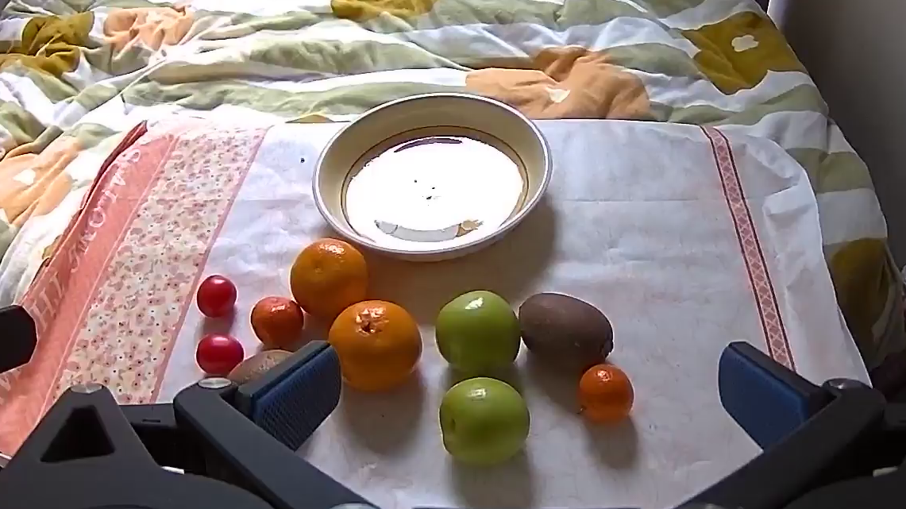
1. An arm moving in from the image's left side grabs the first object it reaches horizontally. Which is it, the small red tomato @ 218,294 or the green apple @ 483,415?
the small red tomato
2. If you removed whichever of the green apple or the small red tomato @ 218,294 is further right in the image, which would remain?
the small red tomato
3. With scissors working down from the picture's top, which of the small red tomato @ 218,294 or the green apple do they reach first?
the small red tomato
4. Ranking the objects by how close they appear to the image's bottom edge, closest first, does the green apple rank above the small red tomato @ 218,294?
yes
